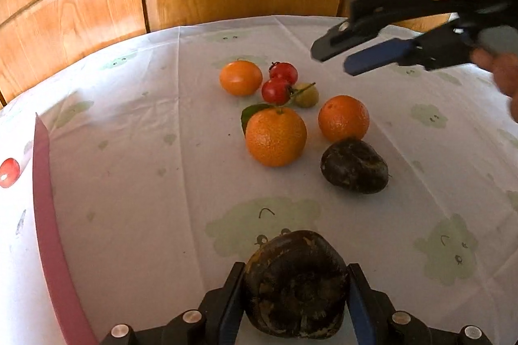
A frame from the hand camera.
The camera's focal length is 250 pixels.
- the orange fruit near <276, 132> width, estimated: 1.6 inches
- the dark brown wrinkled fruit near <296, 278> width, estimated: 1.7 inches
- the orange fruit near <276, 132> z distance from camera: 6.0 inches
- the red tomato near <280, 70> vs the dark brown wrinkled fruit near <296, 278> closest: The dark brown wrinkled fruit
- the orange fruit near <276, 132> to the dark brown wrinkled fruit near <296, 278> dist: 3.7 inches
